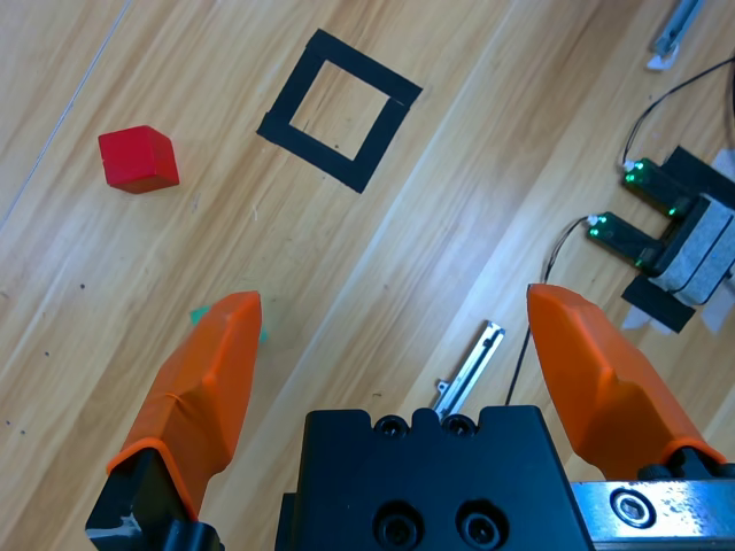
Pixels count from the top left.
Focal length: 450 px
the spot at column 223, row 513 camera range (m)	0.382
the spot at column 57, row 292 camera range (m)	0.388
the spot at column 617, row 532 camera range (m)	0.065
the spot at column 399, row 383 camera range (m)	0.376
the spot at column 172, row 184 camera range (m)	0.379
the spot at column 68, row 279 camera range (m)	0.387
